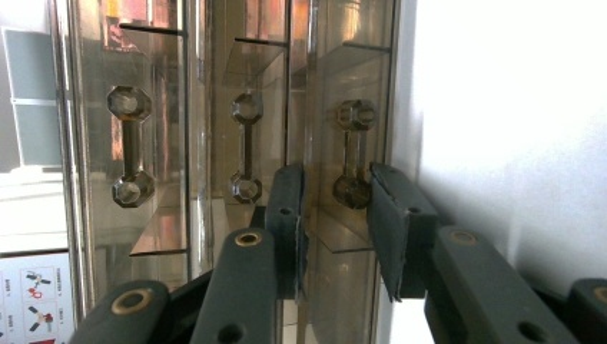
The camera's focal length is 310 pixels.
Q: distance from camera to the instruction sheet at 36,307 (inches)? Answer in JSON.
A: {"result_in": 45.3}
